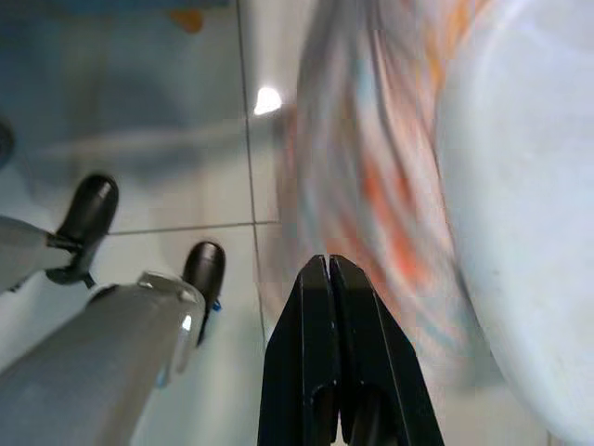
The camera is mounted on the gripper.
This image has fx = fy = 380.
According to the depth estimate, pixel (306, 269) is ten centimetres from the camera.
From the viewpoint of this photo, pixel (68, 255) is sixty-one centimetres away.
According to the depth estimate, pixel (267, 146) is sixty-seven centimetres from the camera.
